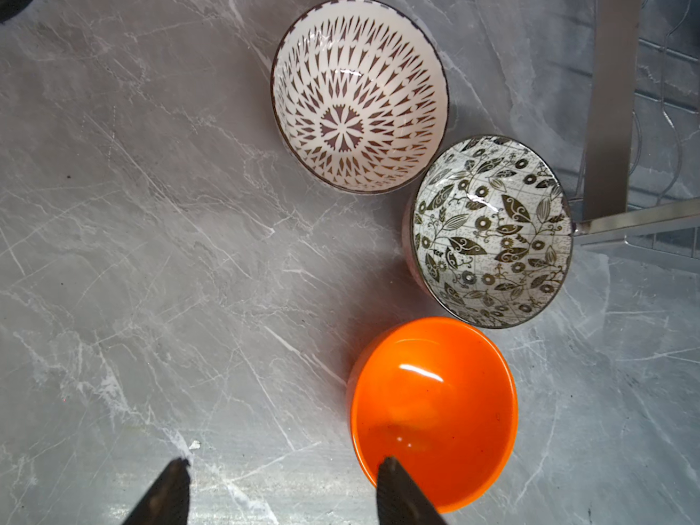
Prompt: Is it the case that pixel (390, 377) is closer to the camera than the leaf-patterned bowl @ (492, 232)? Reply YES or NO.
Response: YES

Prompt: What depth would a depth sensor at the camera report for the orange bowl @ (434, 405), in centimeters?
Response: 27.0

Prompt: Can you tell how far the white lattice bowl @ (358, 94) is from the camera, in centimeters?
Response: 26.9

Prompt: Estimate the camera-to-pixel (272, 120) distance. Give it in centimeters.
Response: 26.4

